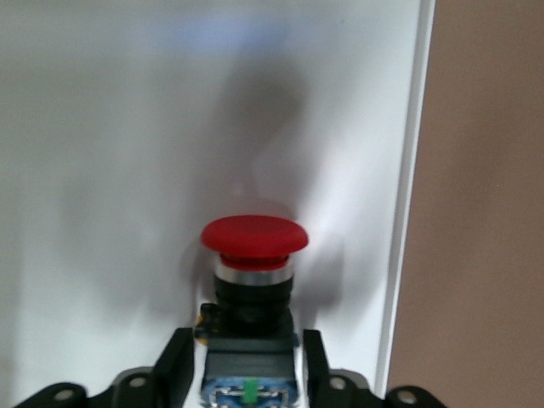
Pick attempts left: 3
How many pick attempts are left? There are 3 pick attempts left.
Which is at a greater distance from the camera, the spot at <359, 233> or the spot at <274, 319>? The spot at <359, 233> is more distant.
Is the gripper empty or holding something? Holding something
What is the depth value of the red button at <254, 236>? It's 0.131 m away.
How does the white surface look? Smooth, with blurry reflections
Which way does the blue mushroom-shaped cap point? The mushroom-shaped cap is red, not blue, and it points toward the top of the photo.
